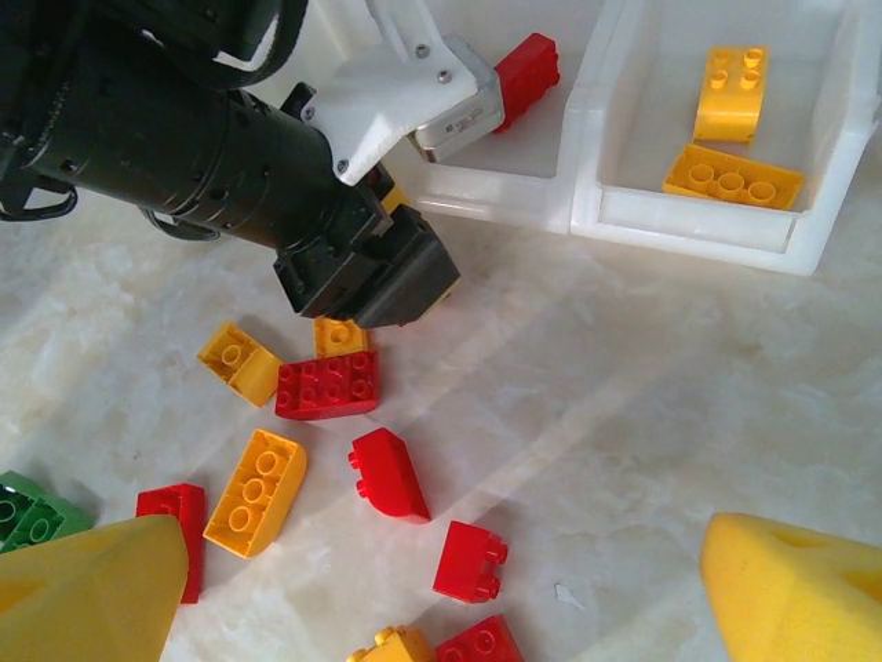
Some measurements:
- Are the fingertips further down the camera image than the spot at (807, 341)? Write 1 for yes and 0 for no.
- 1.
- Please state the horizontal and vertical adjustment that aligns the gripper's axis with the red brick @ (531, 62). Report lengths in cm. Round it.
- Jog 6 cm right and 8 cm up.
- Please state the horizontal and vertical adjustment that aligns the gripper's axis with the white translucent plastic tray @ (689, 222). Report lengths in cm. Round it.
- Jog 13 cm right and 1 cm up.
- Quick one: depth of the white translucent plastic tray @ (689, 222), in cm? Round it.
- I'd say 27 cm.
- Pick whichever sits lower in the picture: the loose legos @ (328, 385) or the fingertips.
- The fingertips are lower in the picture.
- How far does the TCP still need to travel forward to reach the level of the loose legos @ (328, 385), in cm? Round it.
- 20 cm forward.
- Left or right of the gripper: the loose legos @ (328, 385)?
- Left!
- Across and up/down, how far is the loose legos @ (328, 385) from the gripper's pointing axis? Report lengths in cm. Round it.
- It's 6 cm left and 9 cm down.
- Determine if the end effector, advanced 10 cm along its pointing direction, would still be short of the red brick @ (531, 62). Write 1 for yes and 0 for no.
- 1
